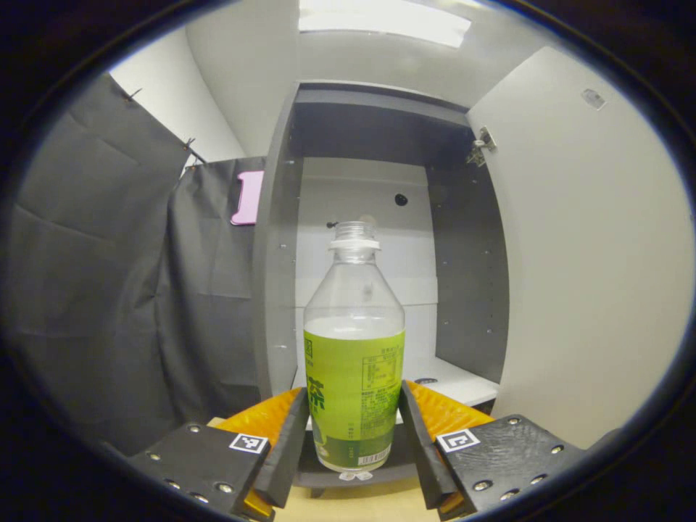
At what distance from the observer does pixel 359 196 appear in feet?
1.988

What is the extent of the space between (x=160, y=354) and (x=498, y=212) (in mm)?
1276

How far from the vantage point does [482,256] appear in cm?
39.1

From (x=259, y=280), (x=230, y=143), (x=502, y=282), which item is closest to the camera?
(x=259, y=280)

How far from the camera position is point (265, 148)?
265.6cm

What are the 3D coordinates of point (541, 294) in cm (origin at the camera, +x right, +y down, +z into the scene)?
(26.9, 5.3, 23.6)

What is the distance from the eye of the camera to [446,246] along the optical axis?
0.528 m

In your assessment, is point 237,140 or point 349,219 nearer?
point 349,219

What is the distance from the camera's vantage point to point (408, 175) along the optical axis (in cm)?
64.1

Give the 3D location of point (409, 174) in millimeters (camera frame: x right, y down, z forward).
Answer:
(186, -299, 643)

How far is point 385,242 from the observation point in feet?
1.936

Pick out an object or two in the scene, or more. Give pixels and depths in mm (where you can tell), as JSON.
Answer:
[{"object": "table", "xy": [348, 504]}, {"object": "open cabinet", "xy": [469, 261], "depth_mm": 433}]

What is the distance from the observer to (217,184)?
3.405ft

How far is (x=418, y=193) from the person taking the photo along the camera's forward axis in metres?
0.634

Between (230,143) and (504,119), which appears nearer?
(504,119)

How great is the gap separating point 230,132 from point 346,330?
9.946 feet

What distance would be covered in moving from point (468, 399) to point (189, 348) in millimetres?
981

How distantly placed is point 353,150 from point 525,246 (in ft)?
1.562
